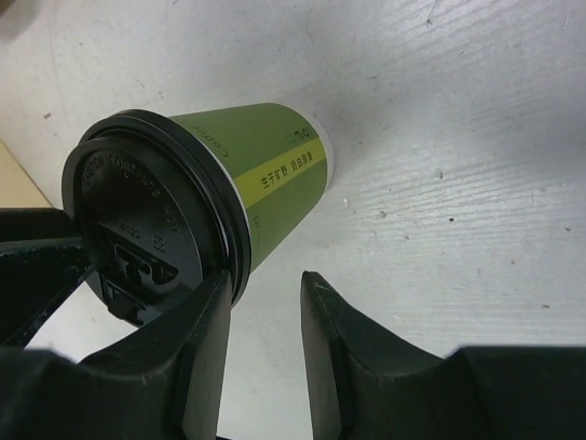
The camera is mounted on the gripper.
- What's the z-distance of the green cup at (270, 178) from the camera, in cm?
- 16.7 centimeters.
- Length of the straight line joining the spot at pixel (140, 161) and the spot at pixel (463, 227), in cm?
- 15.5 centimeters.
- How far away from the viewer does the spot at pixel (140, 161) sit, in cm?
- 13.8 centimeters.
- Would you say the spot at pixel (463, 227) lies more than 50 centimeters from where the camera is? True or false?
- False.
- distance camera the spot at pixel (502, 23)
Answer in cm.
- 17.2 centimeters.
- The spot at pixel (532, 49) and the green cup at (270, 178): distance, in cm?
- 11.5 centimeters.
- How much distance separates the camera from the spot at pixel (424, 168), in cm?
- 21.1 centimeters.
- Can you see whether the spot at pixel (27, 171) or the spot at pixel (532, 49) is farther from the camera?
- The spot at pixel (27, 171).
